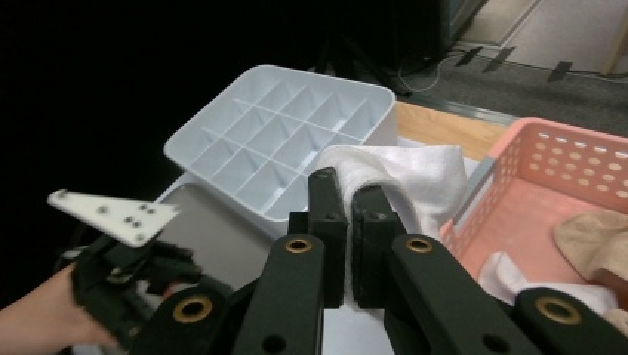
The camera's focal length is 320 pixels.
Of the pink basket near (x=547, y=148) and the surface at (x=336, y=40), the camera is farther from the surface at (x=336, y=40).
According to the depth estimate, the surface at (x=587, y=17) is 58.4 in from the camera.
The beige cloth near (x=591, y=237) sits 12.0 in from the camera.
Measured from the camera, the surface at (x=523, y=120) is 12.6 in away.
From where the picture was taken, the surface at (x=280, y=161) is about 18.1 in away.
